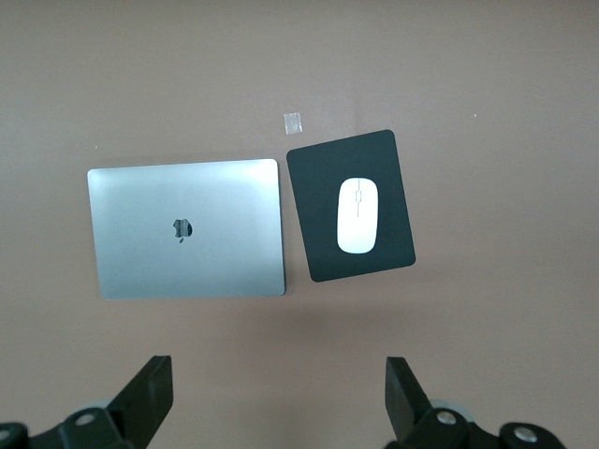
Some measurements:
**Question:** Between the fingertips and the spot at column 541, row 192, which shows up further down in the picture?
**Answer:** The fingertips are further down in the picture.

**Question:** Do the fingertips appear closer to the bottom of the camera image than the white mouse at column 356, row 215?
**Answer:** Yes.

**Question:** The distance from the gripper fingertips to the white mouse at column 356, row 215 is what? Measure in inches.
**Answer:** The white mouse at column 356, row 215 is 15.9 in away.

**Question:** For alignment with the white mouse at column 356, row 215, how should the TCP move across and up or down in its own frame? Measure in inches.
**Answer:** The gripper should go 3.6 in right and 1.9 in up.

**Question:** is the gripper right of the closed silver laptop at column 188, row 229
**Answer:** yes

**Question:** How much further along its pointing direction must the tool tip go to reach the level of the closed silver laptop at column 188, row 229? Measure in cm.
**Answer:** 40.3 cm forward.

